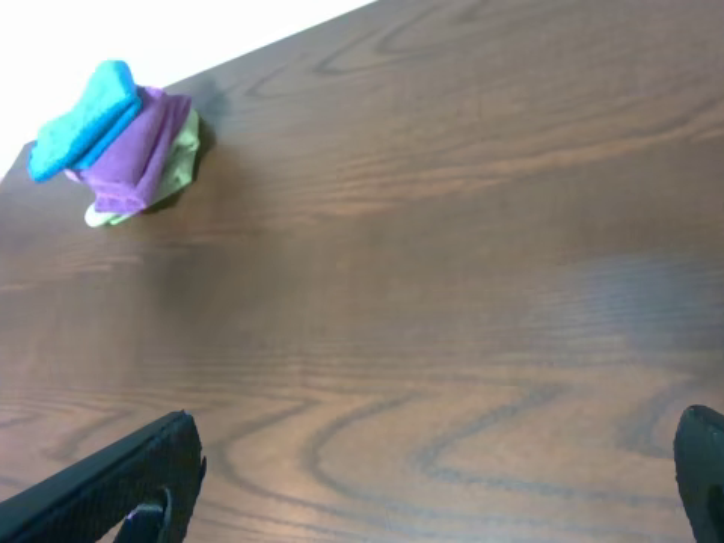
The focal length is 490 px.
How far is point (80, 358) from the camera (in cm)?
54.9
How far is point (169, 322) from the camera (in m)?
0.51
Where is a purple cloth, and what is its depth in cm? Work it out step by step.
Location: (122, 178)
Opposite edges: (104, 212), (154, 89)
Size in pixels = sqrt((154 - 104)**2 + (212 - 89)**2) = 133 px
Real size ~ 16.5 cm
Depth = focal length * real size / size in pixels = 490 * 16.5 / 133 = 60.8 cm
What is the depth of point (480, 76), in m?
0.49
